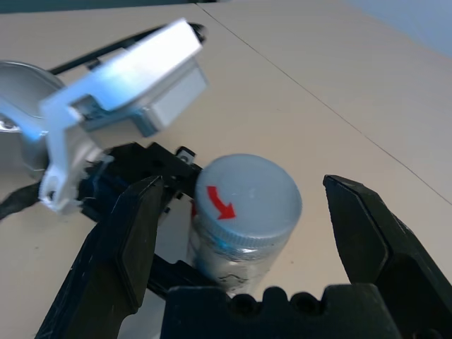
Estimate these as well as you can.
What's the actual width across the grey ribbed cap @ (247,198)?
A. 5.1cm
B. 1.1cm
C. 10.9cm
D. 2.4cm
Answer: A. 5.1cm
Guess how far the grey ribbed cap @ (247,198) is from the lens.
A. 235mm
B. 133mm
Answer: B. 133mm
